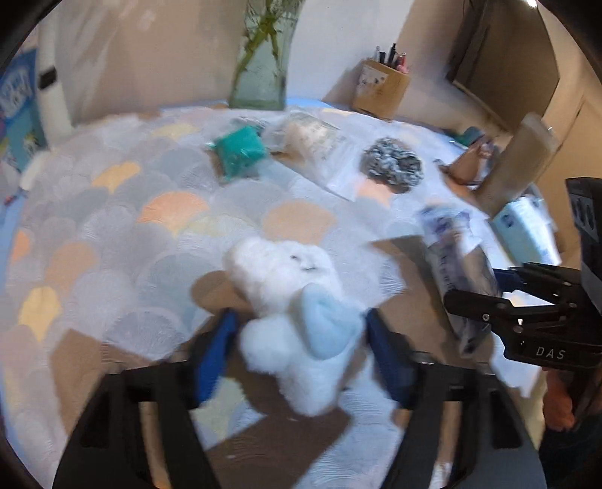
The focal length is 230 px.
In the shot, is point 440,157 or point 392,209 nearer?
point 392,209

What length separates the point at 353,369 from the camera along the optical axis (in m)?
0.123

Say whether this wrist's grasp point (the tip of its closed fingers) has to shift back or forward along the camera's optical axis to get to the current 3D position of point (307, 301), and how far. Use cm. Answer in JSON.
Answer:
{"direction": "back", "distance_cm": 3.8}

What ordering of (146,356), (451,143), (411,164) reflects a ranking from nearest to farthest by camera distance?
1. (146,356)
2. (411,164)
3. (451,143)

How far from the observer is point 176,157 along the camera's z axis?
19.6 cm

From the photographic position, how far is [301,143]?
0.205 metres

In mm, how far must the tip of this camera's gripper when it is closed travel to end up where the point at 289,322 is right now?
37

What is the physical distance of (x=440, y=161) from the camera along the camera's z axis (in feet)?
1.100

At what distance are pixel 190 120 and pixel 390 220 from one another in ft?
0.890

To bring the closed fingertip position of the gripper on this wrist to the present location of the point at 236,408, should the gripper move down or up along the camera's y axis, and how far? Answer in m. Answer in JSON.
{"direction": "down", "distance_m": 0.048}

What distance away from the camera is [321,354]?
8.9 centimetres

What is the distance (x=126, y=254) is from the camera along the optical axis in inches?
5.14

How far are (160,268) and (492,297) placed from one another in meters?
0.221

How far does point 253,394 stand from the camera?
0.343 feet

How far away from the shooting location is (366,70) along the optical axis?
12.65 inches

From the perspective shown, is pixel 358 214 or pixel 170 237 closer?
pixel 170 237

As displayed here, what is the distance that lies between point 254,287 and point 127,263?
9.9 centimetres

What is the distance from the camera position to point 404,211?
0.731 feet

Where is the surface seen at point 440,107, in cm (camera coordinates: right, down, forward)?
(41.2, -41.7, 48.0)

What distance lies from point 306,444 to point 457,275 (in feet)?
0.489

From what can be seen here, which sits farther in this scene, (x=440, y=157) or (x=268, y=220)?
(x=440, y=157)

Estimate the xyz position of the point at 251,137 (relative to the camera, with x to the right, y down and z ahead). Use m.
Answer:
(-0.042, -0.101, 0.185)

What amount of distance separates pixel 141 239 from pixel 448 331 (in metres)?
0.248

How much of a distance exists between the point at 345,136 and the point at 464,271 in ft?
0.583

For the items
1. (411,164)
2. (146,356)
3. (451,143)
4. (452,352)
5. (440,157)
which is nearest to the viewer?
(146,356)

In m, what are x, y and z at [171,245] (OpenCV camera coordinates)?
(-0.088, -0.004, 0.144)

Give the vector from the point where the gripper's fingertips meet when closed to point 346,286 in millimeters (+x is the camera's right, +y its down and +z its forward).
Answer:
(34, -10, 26)
